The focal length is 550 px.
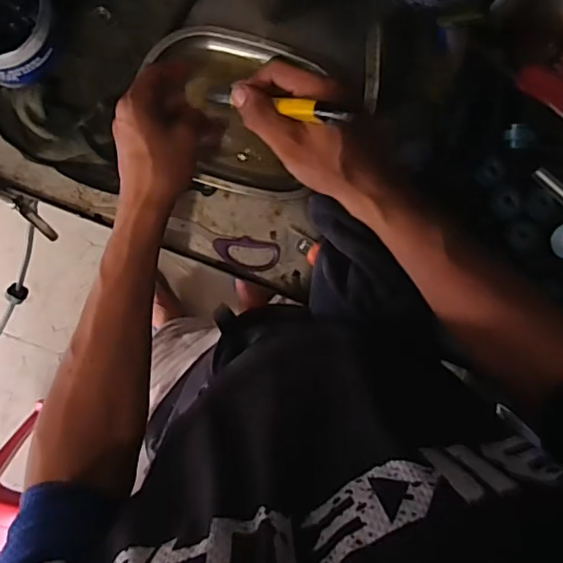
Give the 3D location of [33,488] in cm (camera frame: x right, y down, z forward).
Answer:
(-17.6, 14.4, 38.5)

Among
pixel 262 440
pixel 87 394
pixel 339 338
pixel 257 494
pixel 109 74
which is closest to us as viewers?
pixel 257 494

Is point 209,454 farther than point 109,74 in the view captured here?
No

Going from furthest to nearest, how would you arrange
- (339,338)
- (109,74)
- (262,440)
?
(109,74), (339,338), (262,440)

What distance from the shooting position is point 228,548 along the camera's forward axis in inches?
10.47

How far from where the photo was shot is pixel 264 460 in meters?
0.329

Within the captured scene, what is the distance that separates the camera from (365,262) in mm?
537

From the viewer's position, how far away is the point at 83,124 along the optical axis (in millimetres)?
517

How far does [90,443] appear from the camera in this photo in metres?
0.402

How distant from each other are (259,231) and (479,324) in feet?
0.810

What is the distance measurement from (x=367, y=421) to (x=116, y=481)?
0.200m

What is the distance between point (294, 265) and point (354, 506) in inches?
13.69

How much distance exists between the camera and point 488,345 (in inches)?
17.28

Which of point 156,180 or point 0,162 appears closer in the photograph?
point 156,180

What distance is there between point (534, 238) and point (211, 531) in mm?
423

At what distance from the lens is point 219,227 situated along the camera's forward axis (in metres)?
0.581

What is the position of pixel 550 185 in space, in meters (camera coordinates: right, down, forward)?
(0.259, -0.096, 0.547)

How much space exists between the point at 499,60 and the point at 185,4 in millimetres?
314

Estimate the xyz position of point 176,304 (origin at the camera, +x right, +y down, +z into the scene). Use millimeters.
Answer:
(-272, 53, 1383)

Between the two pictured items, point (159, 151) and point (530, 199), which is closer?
point (159, 151)

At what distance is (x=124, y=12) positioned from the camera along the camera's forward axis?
531 millimetres

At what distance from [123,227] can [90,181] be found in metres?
0.168

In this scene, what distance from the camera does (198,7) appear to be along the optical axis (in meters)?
0.546
